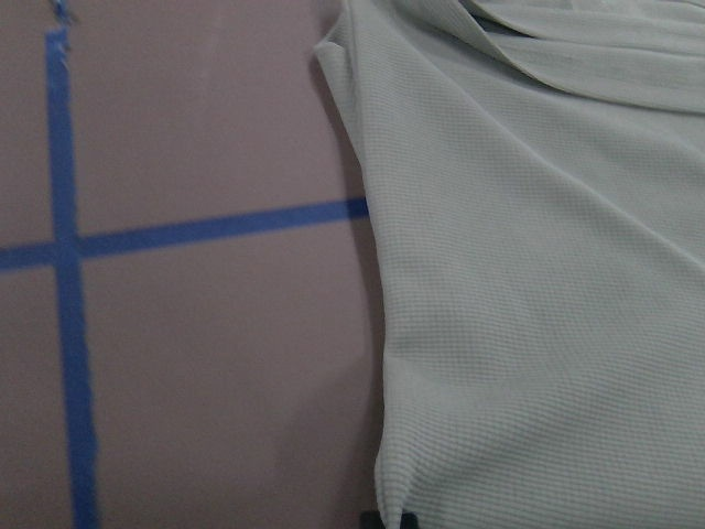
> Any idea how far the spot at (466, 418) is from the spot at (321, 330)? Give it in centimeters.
6.4 cm.
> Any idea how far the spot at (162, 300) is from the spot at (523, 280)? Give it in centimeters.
15.1 cm.
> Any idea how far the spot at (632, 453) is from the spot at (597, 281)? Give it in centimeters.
7.2 cm.
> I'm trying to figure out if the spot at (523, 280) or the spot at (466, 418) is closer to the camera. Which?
The spot at (466, 418).
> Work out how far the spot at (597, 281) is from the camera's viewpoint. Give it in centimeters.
22.8 cm.
